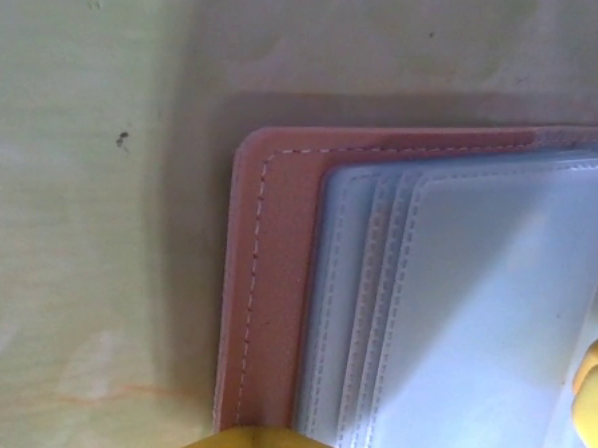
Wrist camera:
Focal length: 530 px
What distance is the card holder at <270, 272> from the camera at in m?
0.080 metres
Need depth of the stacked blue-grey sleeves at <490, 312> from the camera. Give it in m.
0.100 metres
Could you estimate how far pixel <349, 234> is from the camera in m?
0.082 metres
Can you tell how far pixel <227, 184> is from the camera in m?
0.076 metres
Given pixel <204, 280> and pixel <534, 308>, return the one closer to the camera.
pixel <204, 280>
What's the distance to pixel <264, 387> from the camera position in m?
0.086 metres
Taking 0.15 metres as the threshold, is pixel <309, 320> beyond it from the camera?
no
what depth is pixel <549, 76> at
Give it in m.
0.105 metres
